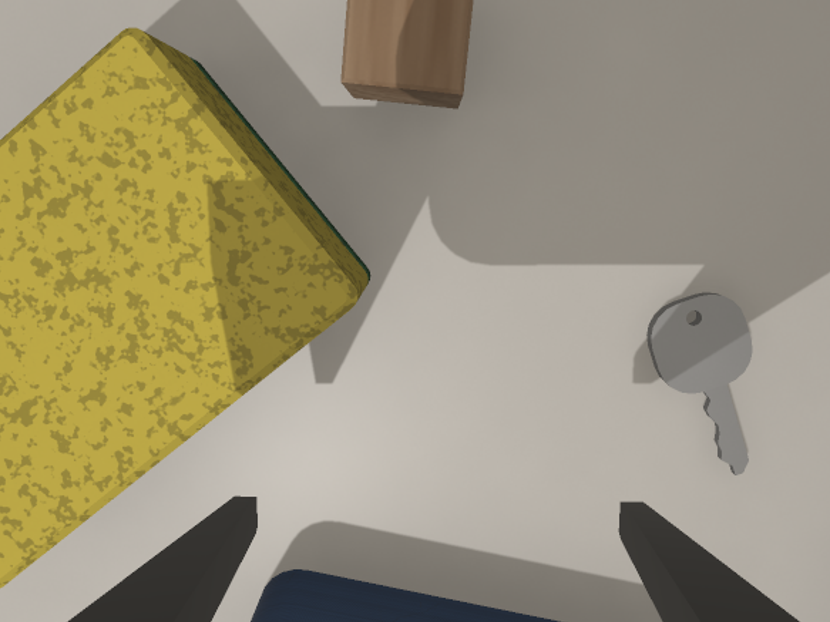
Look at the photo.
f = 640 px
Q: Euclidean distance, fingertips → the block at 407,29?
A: 10.0 centimeters.
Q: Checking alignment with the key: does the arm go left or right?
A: Right.
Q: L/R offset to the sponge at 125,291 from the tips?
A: Left 6.5 centimeters.
